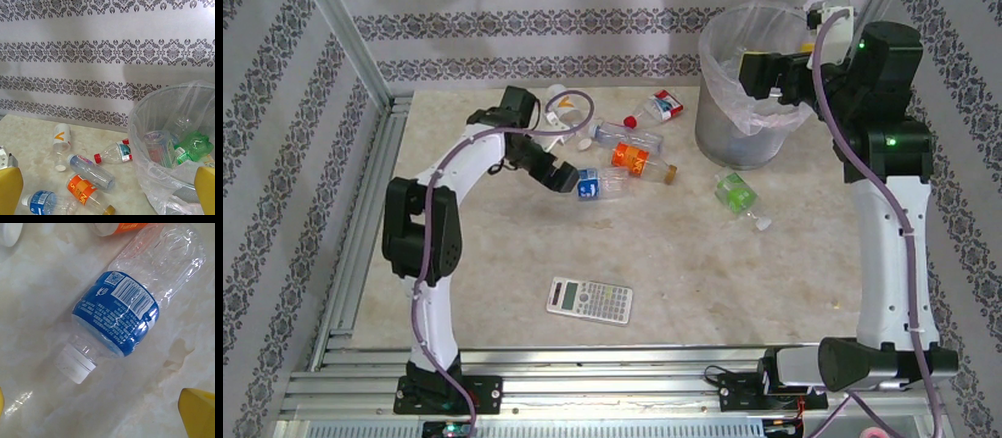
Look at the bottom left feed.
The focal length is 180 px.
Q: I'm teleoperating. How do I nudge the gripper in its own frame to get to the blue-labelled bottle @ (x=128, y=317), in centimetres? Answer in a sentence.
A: I'd say 2.6 centimetres right, 2.6 centimetres up and 4.9 centimetres forward.
